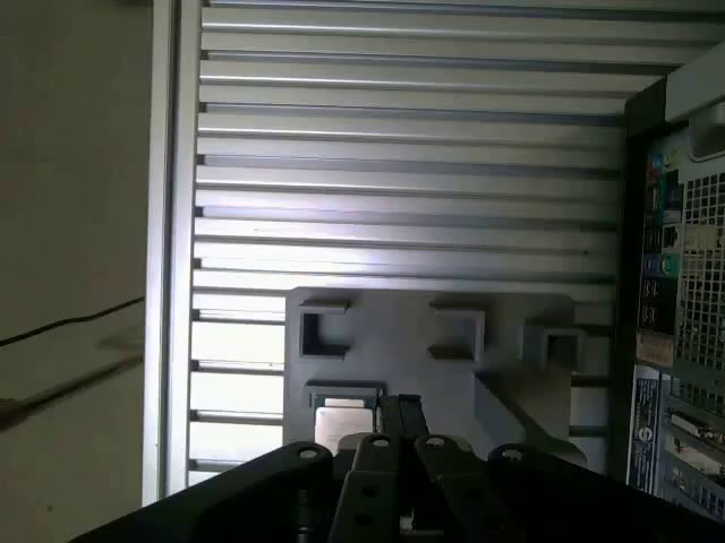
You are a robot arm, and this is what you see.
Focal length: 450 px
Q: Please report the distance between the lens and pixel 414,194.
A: 34.2 cm
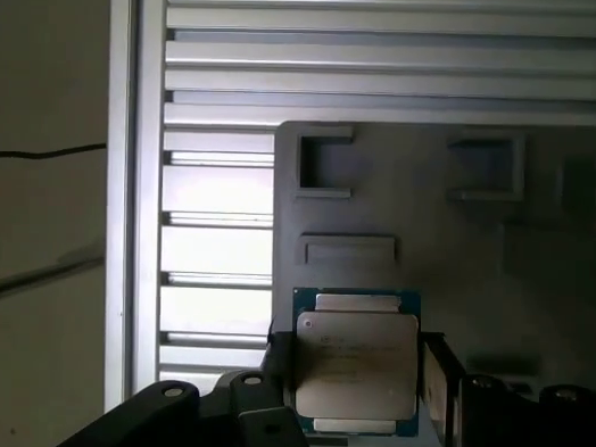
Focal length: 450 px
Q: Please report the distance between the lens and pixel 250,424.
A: 9.4 cm
